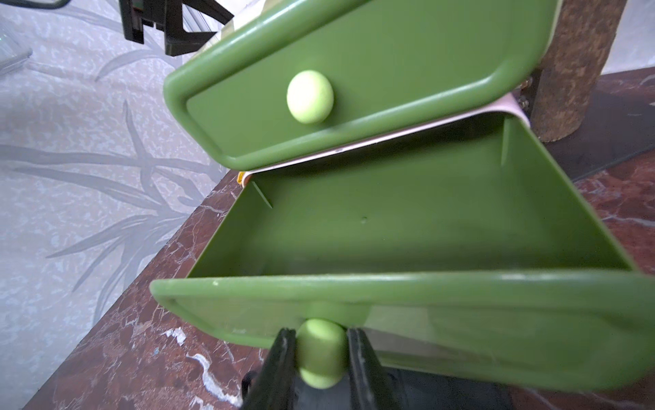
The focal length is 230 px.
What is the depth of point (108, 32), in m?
0.44
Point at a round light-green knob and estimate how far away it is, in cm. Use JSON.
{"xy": [310, 94], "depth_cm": 11.2}
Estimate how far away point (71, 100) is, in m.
0.41
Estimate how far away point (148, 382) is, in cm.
28.3
